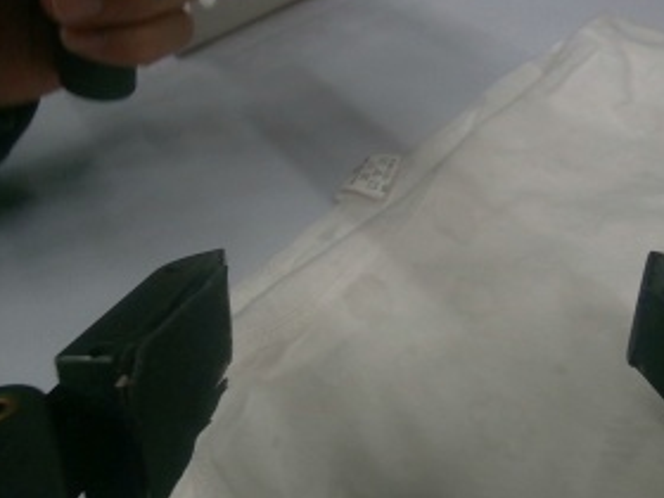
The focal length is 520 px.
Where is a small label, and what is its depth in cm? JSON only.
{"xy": [371, 181], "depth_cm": 20.1}
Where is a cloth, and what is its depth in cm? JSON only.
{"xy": [439, 411], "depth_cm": 13.7}
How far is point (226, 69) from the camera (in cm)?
26.1
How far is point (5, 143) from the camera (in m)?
0.18
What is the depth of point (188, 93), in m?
0.25
